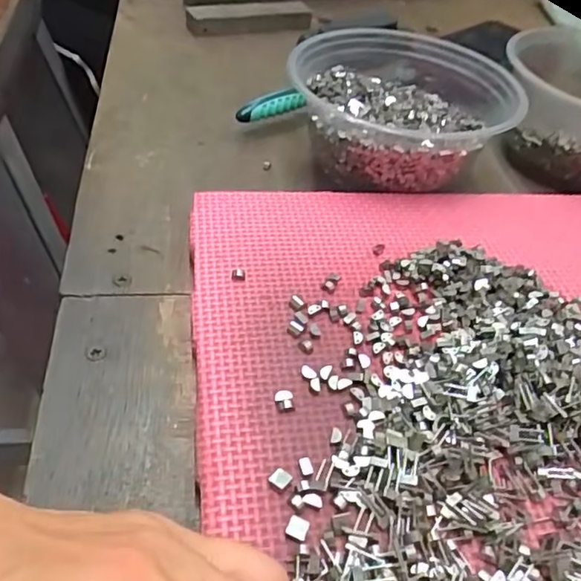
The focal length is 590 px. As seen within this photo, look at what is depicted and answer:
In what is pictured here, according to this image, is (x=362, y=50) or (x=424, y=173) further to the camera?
(x=362, y=50)

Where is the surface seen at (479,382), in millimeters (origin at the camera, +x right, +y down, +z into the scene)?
(75, 37, 233)

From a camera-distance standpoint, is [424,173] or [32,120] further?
[32,120]

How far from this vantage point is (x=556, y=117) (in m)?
0.374

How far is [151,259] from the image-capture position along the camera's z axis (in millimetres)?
298

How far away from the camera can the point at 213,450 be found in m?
0.211

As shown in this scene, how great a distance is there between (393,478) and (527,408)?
65 mm

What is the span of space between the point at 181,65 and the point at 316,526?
0.385m

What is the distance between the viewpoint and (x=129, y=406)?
0.236 meters

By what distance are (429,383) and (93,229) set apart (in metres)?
0.189

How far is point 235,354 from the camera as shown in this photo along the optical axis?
242mm

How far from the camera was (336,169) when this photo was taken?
13.80 inches

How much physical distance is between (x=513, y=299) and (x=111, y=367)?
7.18 inches

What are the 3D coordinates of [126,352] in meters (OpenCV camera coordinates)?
(-0.071, 0.027, 0.255)

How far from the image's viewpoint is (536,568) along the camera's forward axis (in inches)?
7.43

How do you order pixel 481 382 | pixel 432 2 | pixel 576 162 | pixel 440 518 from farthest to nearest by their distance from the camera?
pixel 432 2 > pixel 576 162 > pixel 481 382 > pixel 440 518

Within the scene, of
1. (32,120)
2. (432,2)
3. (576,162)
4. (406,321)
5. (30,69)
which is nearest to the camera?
(406,321)

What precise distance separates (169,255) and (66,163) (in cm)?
75.4

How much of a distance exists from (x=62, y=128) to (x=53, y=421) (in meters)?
0.761

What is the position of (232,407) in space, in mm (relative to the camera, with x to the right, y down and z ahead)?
(-22, 44, 224)

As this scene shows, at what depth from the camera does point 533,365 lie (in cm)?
24.1

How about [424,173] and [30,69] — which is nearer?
[424,173]

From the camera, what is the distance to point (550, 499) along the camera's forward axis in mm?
209
